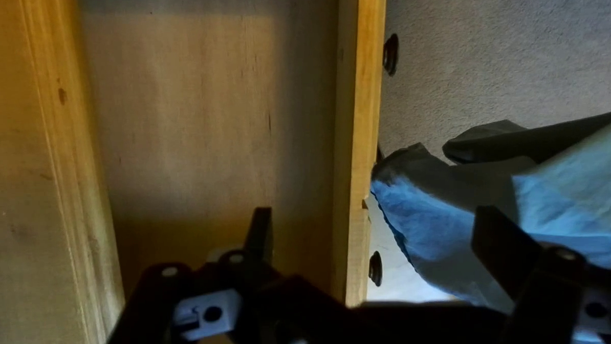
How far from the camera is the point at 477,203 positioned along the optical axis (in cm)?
28.2

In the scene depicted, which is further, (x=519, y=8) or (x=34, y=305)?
(x=519, y=8)

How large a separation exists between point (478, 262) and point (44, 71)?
399 millimetres

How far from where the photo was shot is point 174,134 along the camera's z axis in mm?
338

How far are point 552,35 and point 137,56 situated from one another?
3.131ft

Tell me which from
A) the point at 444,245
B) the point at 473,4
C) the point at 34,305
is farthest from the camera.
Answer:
the point at 473,4

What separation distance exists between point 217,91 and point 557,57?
0.920 m

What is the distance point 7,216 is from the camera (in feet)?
0.651

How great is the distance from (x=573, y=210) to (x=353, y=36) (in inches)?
6.52

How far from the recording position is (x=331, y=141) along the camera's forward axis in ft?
1.134

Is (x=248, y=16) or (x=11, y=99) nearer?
(x=11, y=99)

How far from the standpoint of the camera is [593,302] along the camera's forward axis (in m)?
0.113

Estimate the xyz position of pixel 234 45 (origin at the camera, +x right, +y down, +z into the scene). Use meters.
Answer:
(-0.060, -0.107, 0.317)

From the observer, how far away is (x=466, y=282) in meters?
0.406

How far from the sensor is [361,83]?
0.752 feet

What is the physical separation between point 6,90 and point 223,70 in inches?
6.59

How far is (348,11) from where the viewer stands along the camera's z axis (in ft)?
0.803

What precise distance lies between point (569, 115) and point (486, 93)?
8.92 inches

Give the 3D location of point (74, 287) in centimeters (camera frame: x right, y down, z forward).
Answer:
(-13.0, 6.5, 21.1)

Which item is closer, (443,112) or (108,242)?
(108,242)

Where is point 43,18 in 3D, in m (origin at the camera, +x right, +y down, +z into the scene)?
(-0.121, -0.071, 0.173)

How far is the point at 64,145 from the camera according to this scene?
0.622ft

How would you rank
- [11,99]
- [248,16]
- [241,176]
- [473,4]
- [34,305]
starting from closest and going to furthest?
[11,99] < [34,305] < [248,16] < [241,176] < [473,4]
